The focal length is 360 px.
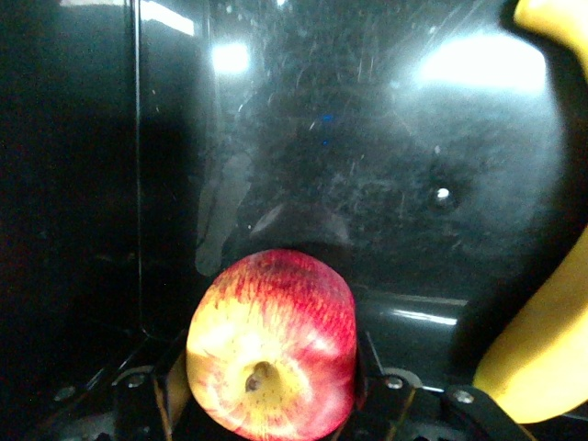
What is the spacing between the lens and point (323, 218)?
178 mm

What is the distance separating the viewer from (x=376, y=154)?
16.5cm

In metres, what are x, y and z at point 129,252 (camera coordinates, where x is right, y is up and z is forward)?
(-0.091, -0.015, 0.191)

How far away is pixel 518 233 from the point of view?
168mm

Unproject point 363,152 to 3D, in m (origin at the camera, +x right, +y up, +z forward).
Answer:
(0.031, 0.034, 0.165)

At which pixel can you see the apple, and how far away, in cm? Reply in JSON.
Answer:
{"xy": [274, 344], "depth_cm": 12.4}

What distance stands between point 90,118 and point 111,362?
0.126 metres

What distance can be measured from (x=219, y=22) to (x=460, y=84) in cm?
10.9

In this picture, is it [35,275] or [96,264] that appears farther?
[96,264]

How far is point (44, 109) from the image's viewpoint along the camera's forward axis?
12.6 cm

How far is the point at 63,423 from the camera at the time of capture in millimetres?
96

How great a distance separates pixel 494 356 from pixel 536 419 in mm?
30

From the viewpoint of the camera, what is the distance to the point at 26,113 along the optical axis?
0.120 meters

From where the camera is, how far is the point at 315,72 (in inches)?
6.20

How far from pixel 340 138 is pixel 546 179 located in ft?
0.310

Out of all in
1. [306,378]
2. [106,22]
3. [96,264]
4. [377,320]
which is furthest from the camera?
[377,320]

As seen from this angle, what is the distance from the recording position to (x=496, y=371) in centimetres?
16.6

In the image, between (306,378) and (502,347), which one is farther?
(502,347)
